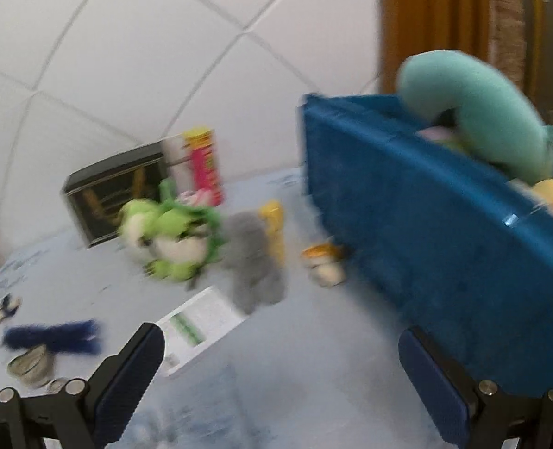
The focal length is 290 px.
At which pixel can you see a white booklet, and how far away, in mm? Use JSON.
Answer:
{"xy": [199, 325], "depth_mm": 436}

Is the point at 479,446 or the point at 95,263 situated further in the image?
the point at 95,263

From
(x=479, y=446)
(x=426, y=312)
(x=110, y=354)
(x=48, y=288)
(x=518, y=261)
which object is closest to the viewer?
(x=479, y=446)

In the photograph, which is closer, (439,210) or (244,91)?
(439,210)

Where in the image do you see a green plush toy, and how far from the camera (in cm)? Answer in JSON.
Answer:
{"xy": [169, 237], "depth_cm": 47.4}

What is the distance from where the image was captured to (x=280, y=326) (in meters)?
0.441

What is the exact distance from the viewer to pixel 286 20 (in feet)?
2.139

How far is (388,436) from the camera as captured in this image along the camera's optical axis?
27.5cm

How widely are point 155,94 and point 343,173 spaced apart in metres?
0.566

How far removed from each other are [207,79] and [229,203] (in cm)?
34.9

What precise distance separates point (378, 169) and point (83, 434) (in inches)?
13.03

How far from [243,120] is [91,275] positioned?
0.583 m

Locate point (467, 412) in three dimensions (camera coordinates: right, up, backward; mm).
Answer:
(53, -51, -52)

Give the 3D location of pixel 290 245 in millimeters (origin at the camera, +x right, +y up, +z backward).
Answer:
(30, -43, -597)

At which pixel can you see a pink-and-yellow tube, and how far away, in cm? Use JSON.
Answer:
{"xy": [206, 165], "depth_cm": 67.4}

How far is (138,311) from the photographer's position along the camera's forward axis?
0.475 meters

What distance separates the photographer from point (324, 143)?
39.8cm

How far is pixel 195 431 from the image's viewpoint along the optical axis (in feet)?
0.989

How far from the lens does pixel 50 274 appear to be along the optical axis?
1.857ft

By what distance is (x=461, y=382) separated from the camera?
0.208ft

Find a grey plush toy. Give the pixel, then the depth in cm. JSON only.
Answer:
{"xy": [254, 263], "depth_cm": 47.4}

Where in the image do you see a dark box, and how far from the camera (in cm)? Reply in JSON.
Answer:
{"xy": [113, 196], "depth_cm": 60.7}
